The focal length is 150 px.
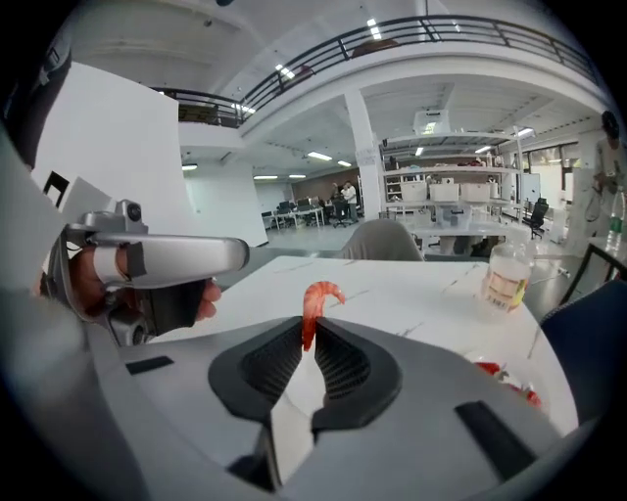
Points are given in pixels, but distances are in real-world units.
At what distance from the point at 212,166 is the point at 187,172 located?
679 millimetres

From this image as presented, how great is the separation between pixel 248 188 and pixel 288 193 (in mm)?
2054

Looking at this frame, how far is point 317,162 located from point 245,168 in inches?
103.22

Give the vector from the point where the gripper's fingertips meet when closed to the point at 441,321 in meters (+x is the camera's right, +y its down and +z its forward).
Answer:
(0.219, 0.067, 0.073)

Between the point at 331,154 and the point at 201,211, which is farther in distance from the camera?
the point at 331,154

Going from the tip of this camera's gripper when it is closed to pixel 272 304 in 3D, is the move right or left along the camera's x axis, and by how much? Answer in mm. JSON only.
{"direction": "left", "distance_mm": 80}

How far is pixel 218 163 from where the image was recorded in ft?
11.014

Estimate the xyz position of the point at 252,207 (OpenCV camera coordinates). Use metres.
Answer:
(-1.906, -1.287, 4.484)

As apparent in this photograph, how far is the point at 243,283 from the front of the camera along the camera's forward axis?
0.428 m

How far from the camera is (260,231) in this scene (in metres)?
4.785

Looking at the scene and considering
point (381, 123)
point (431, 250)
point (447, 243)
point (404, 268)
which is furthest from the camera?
point (381, 123)

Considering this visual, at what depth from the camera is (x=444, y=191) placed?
132.5 cm

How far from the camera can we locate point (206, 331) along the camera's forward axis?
0.251m

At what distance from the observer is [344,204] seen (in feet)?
15.928

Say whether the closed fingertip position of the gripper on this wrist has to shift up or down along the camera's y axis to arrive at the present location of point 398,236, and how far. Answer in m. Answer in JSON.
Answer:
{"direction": "up", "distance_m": 0.104}

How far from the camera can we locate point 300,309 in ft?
0.948

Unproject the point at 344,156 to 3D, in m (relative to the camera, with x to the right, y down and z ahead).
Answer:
(1.225, -3.423, 4.915)

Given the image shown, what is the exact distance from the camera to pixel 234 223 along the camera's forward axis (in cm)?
401.6

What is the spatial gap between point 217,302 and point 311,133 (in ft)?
12.882

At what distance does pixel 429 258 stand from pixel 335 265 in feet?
6.170

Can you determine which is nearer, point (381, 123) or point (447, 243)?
point (447, 243)

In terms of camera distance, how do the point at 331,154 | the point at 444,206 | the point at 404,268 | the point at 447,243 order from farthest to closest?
the point at 331,154 → the point at 447,243 → the point at 444,206 → the point at 404,268

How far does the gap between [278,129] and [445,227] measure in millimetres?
3147

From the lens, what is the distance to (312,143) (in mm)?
3603

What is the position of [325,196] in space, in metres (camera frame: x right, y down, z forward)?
(0.569, -2.059, 5.674)

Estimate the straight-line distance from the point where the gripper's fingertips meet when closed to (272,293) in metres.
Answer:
0.277

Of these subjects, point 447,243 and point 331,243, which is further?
point 331,243
